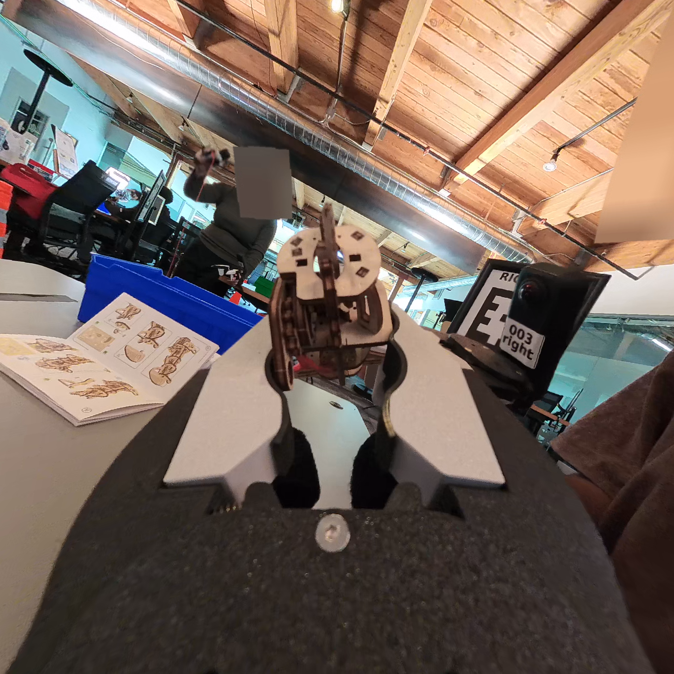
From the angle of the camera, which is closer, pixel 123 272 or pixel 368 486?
pixel 368 486

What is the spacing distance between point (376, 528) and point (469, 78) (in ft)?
12.723

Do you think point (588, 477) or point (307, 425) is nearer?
point (588, 477)

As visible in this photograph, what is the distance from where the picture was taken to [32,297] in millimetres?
429

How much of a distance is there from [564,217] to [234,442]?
444.6cm

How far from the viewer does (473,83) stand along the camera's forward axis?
275.3 cm

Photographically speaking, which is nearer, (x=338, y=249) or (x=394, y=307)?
(x=338, y=249)

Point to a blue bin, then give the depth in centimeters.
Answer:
[164, 295], 42.4 centimeters

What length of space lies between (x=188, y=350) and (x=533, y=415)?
252.6cm

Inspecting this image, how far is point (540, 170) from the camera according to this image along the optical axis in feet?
10.964

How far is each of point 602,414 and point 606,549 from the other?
0.142m

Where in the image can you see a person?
(233,226)

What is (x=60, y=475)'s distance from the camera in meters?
0.185

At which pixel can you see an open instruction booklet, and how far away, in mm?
(109,357), 340 mm

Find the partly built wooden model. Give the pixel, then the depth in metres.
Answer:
(328, 291), 0.095 metres

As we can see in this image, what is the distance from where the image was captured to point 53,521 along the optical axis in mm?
158

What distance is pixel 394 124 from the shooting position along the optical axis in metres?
3.714

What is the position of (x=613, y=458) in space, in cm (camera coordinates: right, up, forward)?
(28.5, -12.5, 29.2)

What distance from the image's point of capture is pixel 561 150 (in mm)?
2972

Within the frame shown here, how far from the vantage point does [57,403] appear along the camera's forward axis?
23.5 cm

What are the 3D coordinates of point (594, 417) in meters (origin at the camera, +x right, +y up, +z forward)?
(0.299, -0.094, 0.328)
